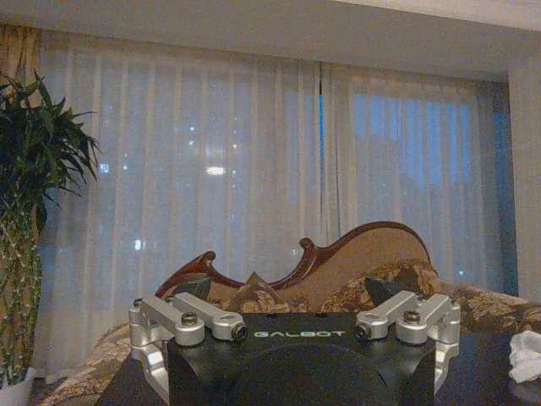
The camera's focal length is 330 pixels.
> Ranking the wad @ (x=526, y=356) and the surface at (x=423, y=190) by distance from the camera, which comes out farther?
The surface at (x=423, y=190)
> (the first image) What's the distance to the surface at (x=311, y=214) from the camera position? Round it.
About 2.7 metres
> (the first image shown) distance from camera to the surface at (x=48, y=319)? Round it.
About 2.2 metres
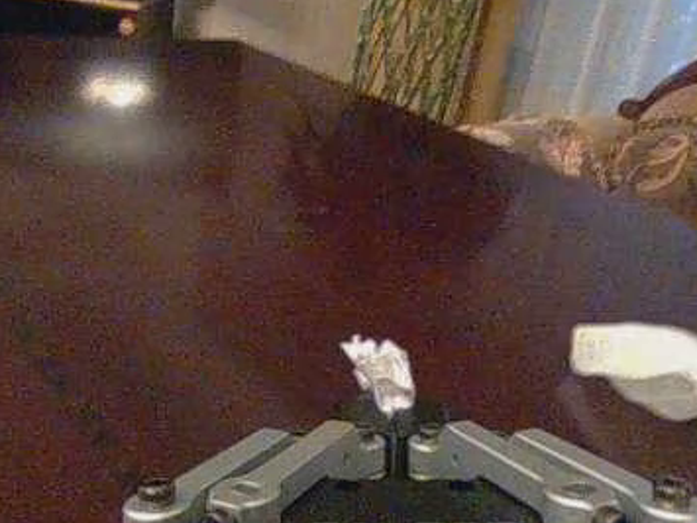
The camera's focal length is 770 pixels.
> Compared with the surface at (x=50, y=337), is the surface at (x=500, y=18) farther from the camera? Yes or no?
Yes
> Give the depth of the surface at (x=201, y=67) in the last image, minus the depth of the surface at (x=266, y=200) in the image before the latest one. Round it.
-1.9 metres
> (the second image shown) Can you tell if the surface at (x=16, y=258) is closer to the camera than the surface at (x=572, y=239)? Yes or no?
Yes
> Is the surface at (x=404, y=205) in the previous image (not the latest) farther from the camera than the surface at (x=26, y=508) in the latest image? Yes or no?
Yes
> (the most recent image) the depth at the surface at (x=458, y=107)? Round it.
About 2.8 metres
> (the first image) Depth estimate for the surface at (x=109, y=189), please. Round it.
About 2.4 metres
